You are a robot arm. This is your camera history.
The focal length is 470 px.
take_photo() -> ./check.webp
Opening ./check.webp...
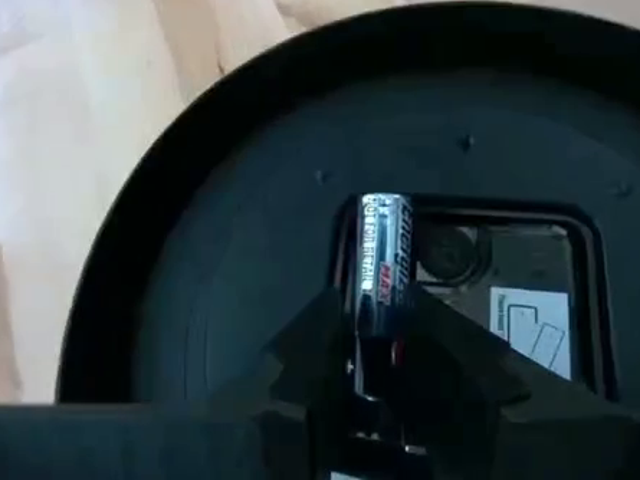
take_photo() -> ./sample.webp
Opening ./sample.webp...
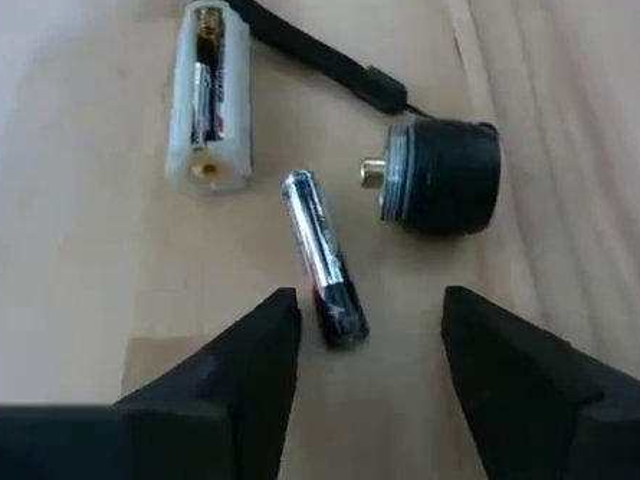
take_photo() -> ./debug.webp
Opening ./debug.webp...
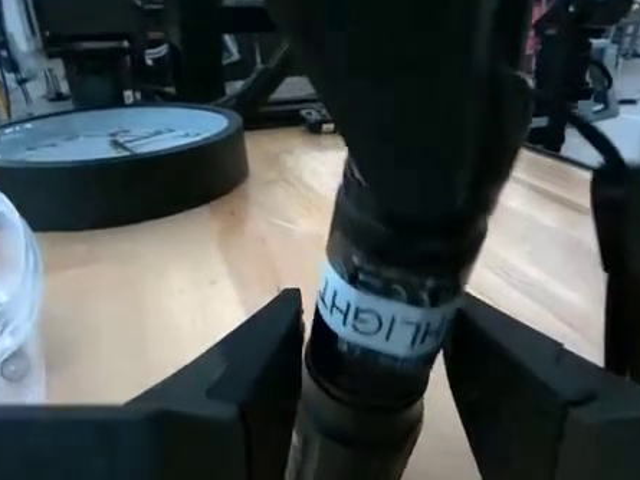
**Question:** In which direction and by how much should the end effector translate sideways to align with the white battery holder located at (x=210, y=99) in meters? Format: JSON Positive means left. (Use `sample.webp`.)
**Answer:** {"left_m": 0.040}

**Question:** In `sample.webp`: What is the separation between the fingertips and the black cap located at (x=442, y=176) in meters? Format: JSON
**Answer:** {"value_m": 0.035}

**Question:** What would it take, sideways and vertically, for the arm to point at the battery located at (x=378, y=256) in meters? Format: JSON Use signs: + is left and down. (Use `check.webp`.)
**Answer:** {"left_m": 0.000, "down_m": -0.016}

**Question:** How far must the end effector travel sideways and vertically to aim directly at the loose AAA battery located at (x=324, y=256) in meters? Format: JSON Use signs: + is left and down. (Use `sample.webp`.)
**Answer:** {"left_m": 0.011, "down_m": -0.013}

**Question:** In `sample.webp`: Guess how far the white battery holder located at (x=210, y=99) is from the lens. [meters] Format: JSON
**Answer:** {"value_m": 0.117}

